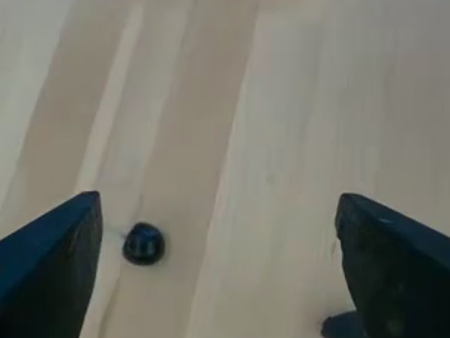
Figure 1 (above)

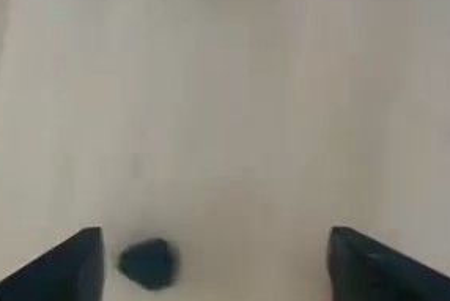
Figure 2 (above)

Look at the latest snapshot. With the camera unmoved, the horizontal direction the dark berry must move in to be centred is right.
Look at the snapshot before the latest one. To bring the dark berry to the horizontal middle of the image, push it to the right.
